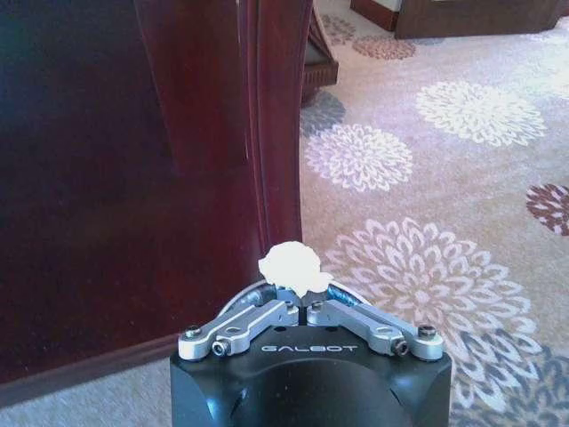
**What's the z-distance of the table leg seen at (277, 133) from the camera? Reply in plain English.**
Around 451 mm.

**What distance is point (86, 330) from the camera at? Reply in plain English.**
597 mm, roughly.

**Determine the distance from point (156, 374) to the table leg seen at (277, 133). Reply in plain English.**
approx 468 mm

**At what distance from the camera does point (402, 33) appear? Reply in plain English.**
About 1702 mm.

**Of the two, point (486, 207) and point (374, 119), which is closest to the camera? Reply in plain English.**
Point (486, 207) is in front.

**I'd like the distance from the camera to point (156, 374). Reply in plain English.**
Its depth is about 606 mm.

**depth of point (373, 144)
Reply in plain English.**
Roughly 1095 mm.

